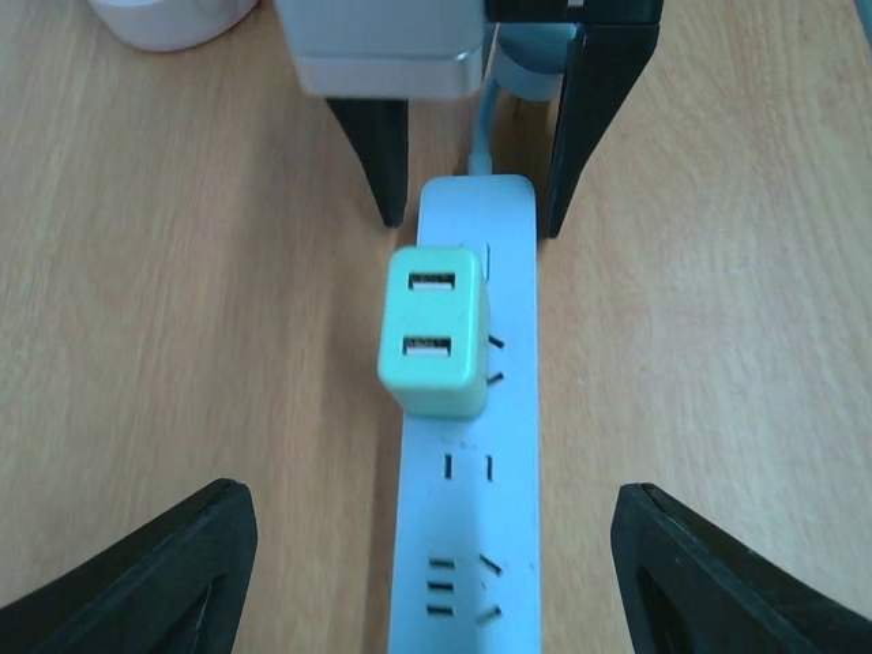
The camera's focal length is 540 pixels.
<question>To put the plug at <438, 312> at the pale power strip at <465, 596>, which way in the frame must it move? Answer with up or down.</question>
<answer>Down</answer>
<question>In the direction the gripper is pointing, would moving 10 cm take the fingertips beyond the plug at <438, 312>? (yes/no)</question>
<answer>Yes</answer>
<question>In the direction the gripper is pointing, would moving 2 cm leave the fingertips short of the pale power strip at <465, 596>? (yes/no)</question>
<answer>Yes</answer>
